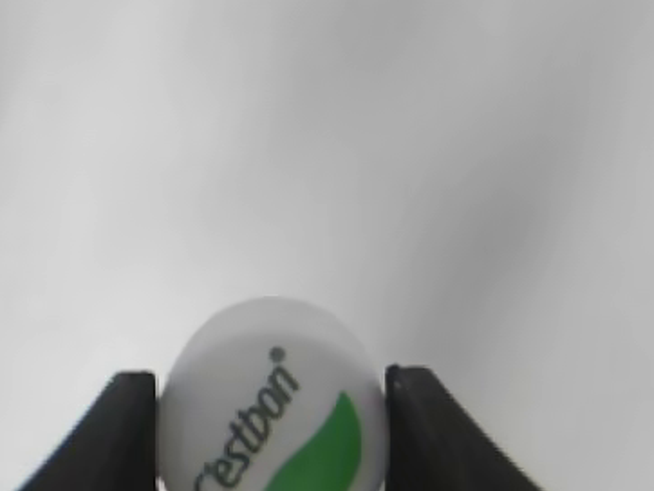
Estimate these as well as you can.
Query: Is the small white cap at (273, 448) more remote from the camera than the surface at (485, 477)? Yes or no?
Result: yes
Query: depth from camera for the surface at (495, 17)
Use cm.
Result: 29 centimeters
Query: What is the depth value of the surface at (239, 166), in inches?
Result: 11 inches
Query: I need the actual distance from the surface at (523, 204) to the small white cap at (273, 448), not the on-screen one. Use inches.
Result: 8 inches
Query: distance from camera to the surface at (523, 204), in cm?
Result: 30 centimeters
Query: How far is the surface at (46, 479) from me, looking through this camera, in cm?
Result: 9 centimeters
